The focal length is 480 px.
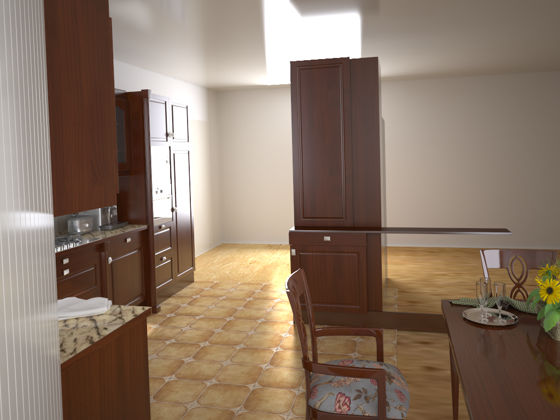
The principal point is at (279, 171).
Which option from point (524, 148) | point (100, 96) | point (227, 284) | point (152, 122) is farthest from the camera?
point (524, 148)

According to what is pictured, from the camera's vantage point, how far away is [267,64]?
5.54m

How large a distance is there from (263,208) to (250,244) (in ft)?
1.99

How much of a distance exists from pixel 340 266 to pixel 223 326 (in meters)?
1.10

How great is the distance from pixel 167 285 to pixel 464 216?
4.40 m

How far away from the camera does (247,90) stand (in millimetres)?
7685

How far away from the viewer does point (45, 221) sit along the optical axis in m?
1.22

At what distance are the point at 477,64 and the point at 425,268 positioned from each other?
2565mm

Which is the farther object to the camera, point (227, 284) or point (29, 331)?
point (227, 284)

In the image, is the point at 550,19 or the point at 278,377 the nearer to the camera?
the point at 278,377

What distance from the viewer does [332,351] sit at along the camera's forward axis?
3.46 m

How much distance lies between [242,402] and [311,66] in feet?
8.47

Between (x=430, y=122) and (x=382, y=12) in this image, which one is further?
(x=430, y=122)

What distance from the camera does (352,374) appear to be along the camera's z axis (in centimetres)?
166

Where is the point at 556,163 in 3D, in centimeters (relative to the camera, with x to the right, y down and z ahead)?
(382, -11, 666)

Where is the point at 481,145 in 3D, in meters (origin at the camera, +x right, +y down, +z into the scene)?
(2.87, -0.36, 6.89)

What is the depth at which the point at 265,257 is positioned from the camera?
669 centimetres

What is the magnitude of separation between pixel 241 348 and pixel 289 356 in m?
0.39

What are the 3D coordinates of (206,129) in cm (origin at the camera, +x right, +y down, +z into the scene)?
(-111, -63, 735)

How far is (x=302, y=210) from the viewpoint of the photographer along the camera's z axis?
13.5 ft

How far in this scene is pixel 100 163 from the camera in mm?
1715

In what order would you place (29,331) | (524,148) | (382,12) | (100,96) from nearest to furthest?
1. (29,331)
2. (100,96)
3. (382,12)
4. (524,148)

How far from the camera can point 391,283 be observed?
520cm
